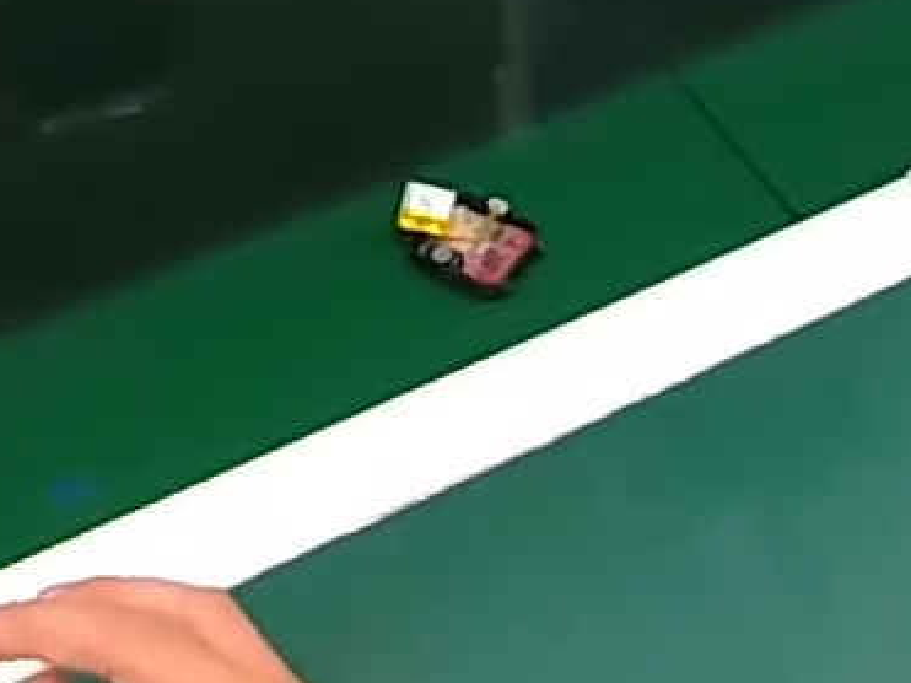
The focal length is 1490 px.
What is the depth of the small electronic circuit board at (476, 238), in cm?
57.7
